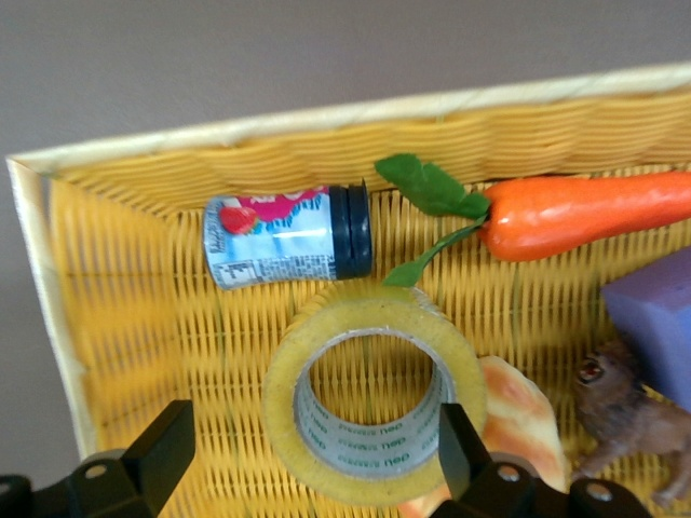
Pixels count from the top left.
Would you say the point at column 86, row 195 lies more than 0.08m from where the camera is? Yes.
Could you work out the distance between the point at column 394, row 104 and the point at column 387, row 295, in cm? I get 8.9cm.
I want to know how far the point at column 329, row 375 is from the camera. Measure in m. 0.259m from the camera.
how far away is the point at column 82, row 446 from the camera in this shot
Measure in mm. Approximately 205mm.
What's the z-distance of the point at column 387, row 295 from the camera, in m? Approximately 0.206m.
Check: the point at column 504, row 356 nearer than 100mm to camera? No.
